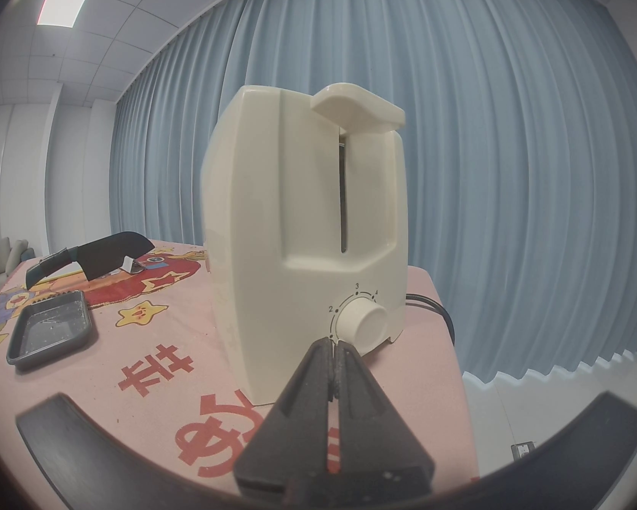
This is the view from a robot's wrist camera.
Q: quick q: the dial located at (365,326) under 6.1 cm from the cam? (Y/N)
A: N
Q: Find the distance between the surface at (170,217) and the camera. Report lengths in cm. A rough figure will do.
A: Approximately 141 cm.
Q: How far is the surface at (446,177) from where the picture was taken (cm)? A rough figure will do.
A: I'd say 65 cm.
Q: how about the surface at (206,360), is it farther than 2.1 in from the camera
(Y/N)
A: Y
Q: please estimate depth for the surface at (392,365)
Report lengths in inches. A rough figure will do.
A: Somewhere near 5 in.
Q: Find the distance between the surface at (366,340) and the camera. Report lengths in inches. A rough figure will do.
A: I'd say 4 in.
